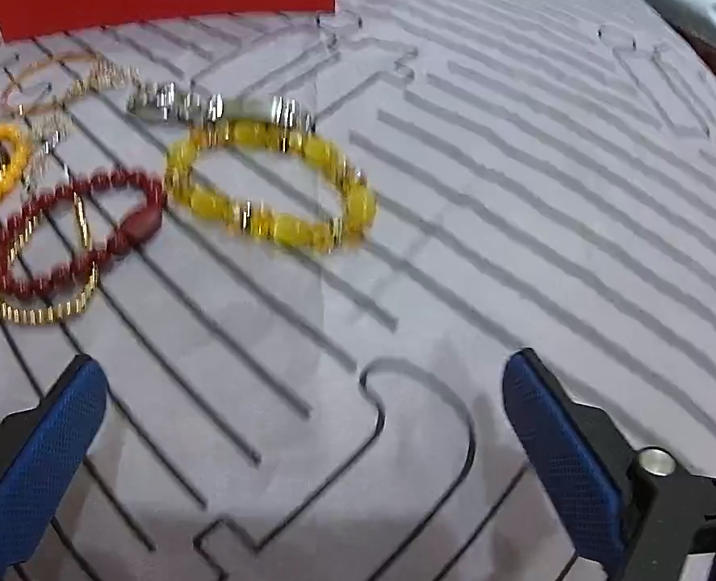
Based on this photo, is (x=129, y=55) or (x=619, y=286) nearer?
(x=619, y=286)

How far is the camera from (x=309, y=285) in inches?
6.11

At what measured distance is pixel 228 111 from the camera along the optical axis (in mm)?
191

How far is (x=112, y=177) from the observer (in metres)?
0.173

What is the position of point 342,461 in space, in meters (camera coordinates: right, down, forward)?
(-0.003, 0.045, 0.125)

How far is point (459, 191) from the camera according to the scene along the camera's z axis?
17.9 cm

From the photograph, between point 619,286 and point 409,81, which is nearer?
point 619,286

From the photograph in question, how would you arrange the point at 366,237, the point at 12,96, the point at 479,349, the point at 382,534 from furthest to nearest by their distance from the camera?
the point at 12,96, the point at 366,237, the point at 479,349, the point at 382,534

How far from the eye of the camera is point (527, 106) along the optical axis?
20.9 centimetres

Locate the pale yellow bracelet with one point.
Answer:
(271, 192)

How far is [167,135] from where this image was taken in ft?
0.631

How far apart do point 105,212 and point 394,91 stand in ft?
0.440

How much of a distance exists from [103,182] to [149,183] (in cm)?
2.0

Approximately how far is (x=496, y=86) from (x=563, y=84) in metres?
0.038

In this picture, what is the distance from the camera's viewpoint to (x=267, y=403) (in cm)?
13.3

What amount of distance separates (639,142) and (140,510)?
0.241m

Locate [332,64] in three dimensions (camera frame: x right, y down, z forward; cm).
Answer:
(-1.1, -10.7, 22.2)

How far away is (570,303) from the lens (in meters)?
0.153
